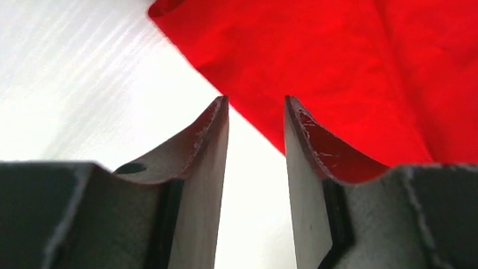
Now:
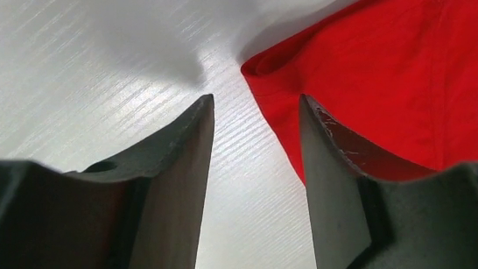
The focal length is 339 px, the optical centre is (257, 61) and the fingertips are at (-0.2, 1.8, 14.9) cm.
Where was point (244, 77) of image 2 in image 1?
[153, 20]
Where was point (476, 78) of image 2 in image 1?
out of view
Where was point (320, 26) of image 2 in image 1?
out of view
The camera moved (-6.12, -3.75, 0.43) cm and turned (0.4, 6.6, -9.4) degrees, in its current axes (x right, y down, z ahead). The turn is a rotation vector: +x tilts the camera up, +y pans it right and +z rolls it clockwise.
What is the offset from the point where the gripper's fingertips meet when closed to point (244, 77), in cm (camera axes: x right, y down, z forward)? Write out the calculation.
Match in image 1: (153, 20)
Lens distortion: small
With the camera's turn undone = (153, 20) rotated by (-0.4, -6.6, 9.4) degrees = (117, 0)
Shift in x = 117 - 244 = -127 px
Pixels from centre = 117 - 257 = -140 px
Depth = (focal length * move right - pixels from centre * move ahead) / shift = (339 * (-6.12) - (-140) * 0.43) / (-127) = (-2074.68 - (-60.2)) / (-127) = -2014.48 / (-127) = 15.9 cm
Right of the camera = (x - centre x) * depth / focal length = (244 - 257) * 15.9 / 339 = -0.6 cm
Down from the camera = (y - centre y) * depth / focal length = (77 - 61) * 15.9 / 339 = 0.8 cm
From the fingertips = (right, down, depth) - fingertips = (-0.6, 0.8, 15.9) - (-0.2, 1.8, 14.9) = (-0.4, -1.0, 1.0) cm
Would the fingertips close on that exact spot? maybe
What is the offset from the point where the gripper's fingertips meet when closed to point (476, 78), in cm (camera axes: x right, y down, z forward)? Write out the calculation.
Match in image 1: out of view, so can't triangulate
Estimated depth ~ 21.9 cm
Right of the camera ~ 14.5 cm
Down from the camera ~ 1.1 cm
From the fingertips = (right, down, depth) - fingertips = (14.5, 1.1, 21.9) - (-0.2, 1.8, 14.9) = (14.7, -0.7, 7.0) cm
Would the fingertips close on that exact spot? no
